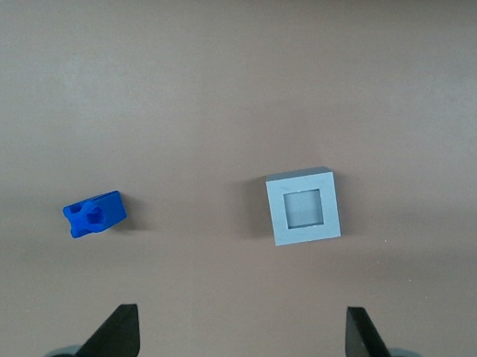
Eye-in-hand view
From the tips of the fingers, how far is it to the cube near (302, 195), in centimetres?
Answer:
33.8 centimetres.
